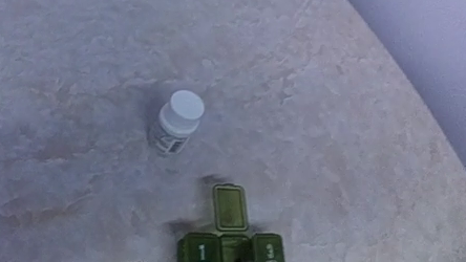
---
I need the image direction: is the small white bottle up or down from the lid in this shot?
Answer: Up.
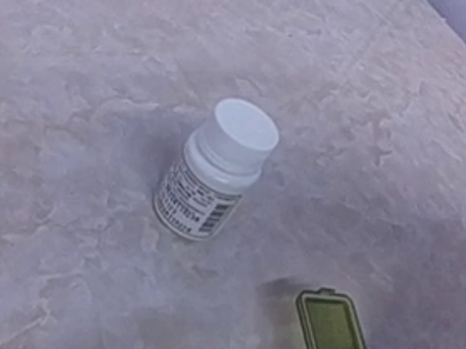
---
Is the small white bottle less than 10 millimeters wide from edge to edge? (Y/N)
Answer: N.
